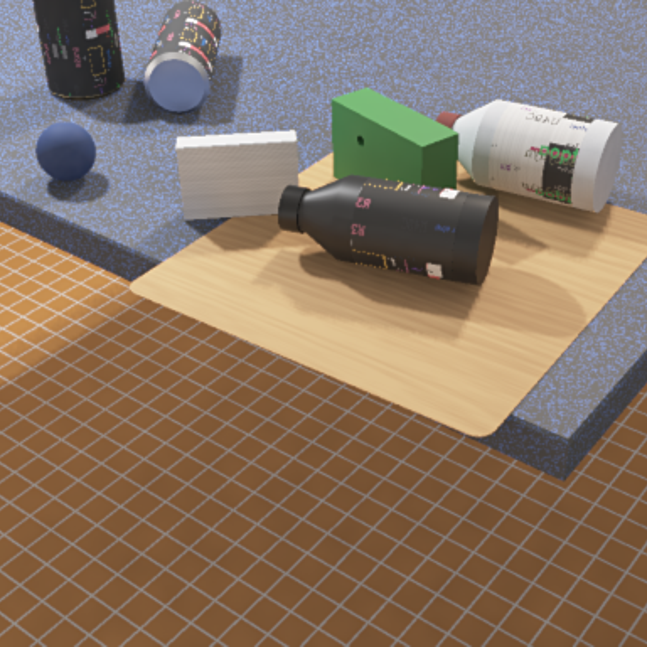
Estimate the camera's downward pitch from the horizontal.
35 degrees.

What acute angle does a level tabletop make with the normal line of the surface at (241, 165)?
0 degrees.

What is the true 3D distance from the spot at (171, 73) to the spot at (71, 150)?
13.5 centimetres.

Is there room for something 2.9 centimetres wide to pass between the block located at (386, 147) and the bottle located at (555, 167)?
No.

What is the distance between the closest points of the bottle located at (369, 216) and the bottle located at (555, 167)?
6.4 centimetres.

